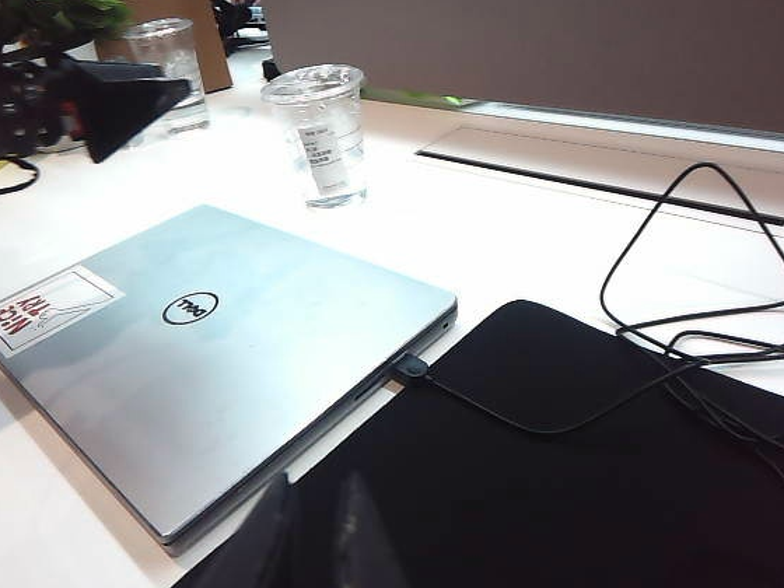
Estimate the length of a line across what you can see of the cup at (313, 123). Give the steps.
Physical size ≈ 13.4 cm
Endpoints: (312, 66), (315, 206)
Size in the image = √((315 - 312)² + (206 - 66)²) = 140 px
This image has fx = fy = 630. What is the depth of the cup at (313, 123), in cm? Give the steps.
Depth = focal length · physical size / size in the image = 630 · 13.4 / 140 = 60.3 cm
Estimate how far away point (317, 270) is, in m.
0.485
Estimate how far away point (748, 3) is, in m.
0.536
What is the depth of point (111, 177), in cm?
80.7
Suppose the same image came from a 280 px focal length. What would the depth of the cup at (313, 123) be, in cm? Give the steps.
Depth = focal length · physical size / size in the image = 280 · 13.4 / 140 = 26.8 cm
